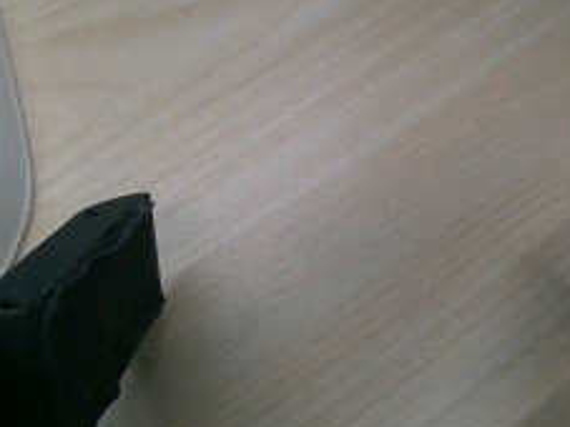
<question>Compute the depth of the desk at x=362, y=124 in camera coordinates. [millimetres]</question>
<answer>124</answer>
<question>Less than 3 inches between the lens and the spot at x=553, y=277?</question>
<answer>no</answer>
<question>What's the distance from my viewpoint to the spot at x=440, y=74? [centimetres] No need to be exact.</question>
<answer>13</answer>
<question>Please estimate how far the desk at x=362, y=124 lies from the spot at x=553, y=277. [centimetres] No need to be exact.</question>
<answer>5</answer>
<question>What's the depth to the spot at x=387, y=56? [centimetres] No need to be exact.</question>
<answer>13</answer>
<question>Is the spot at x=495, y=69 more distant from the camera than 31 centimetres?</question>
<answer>no</answer>
